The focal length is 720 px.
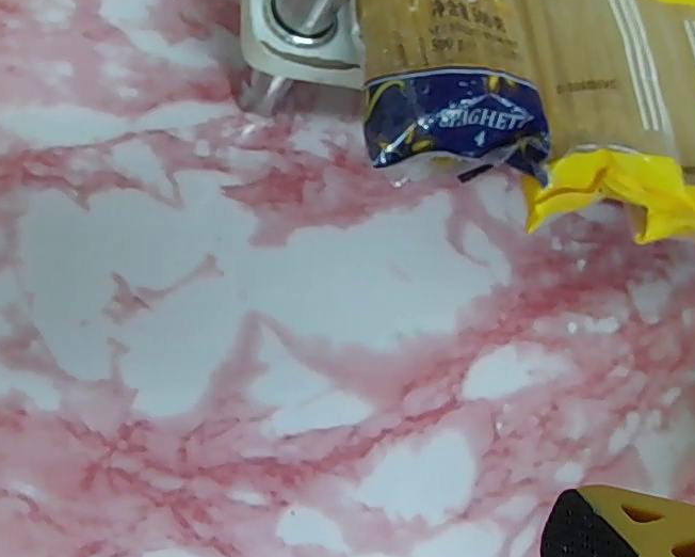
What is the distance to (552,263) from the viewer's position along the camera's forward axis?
1.211 feet

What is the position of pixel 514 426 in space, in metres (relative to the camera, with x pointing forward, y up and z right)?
(0.333, -0.071, 0.081)

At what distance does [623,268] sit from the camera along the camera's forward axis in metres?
0.390

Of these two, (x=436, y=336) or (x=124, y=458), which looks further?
(x=436, y=336)

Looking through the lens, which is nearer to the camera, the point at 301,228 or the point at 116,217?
the point at 116,217

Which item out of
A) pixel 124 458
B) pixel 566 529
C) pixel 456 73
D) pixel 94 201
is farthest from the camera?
pixel 94 201

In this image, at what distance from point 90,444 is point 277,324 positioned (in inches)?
3.61

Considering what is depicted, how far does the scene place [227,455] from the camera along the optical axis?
0.910ft

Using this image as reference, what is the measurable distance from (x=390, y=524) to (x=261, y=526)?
0.057 metres

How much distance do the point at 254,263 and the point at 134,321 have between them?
0.057 metres

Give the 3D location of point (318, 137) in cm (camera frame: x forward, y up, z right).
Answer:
(33.4, 6.6, -1.3)

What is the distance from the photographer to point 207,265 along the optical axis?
0.295 meters

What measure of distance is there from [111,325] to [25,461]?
6.5 centimetres

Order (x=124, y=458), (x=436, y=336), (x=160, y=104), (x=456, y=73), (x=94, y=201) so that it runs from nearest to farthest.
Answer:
(x=456, y=73) < (x=124, y=458) < (x=94, y=201) < (x=160, y=104) < (x=436, y=336)

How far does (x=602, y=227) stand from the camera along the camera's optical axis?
392 millimetres

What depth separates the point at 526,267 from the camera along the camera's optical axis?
0.361m

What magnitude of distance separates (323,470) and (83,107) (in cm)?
18.6

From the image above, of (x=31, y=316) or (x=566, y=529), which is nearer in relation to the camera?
(x=566, y=529)

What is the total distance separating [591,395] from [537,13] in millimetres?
191

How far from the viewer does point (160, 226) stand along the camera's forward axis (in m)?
0.292

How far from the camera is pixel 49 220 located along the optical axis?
27.4 centimetres

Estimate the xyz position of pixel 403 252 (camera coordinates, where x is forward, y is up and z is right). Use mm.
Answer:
(335, 12, 26)

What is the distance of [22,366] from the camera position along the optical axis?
254 millimetres
